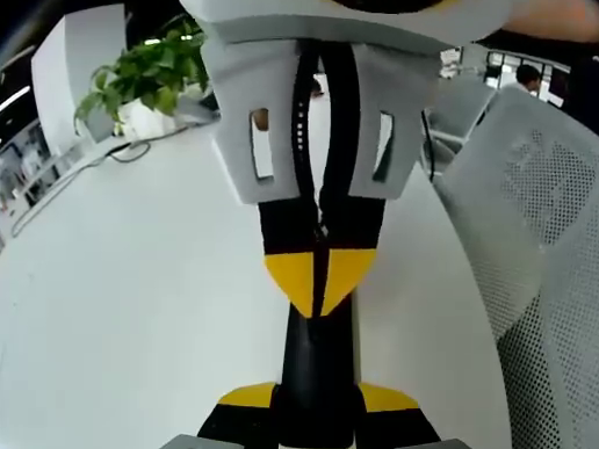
How far back from the lens is pixel (316, 244)? No need to be exact.
10 cm
What's the depth of pixel (304, 283) in this frame? No need to be exact.
10 cm
Tell me the distance from the camera to pixel (367, 289). No need to be exact.
16 cm
What is the depth value of pixel (476, 124)? No need to be exact.
87 cm
What's the distance from my viewpoint to pixel (283, 103)? No need to be exact.
7 cm
What is the direct line distance between pixel (396, 116) and pixel (316, 244)? No need to be exact.
6 cm
How much is the distance from pixel (367, 289) to pixel (476, 124)? No need to be exact.
118 cm
distance pixel (304, 283) and pixel (283, 103)
No need to be exact.
7 cm
